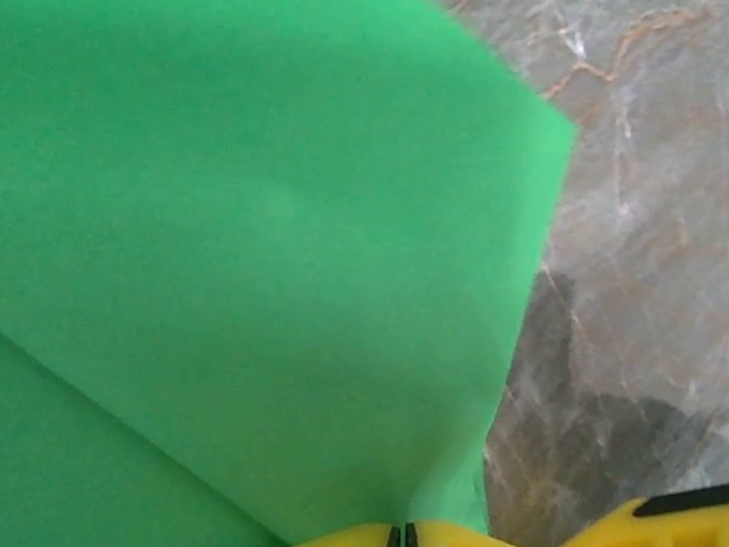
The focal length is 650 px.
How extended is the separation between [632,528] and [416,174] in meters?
0.081

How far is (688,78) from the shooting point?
11.5 centimetres

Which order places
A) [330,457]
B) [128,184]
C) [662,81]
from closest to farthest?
[128,184], [330,457], [662,81]

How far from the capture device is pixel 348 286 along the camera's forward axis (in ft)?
0.259

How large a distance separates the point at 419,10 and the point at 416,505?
0.069 meters

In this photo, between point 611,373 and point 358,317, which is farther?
point 611,373

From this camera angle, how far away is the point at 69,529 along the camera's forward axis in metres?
0.065

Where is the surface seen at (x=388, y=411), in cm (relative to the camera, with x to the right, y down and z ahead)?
(0.3, 1.9, 8.8)

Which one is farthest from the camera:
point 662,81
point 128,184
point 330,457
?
point 662,81

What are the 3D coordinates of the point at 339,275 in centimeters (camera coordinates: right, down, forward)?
(-0.3, 0.0, 7.8)

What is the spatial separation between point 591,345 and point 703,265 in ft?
0.131

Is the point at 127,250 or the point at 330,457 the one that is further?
the point at 330,457

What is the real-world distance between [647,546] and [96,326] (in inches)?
3.93

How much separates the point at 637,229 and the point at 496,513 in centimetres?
5.7

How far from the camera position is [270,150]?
0.070 metres

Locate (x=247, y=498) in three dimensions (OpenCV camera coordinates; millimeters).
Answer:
(-14, 27, 78)

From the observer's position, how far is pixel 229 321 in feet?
0.232

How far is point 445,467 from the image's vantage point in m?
0.098

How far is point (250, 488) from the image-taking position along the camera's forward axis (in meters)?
0.077

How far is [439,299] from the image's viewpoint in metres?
0.089

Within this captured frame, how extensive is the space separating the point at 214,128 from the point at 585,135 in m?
0.061

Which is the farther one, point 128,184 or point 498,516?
point 498,516

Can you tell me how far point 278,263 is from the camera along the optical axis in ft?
0.238
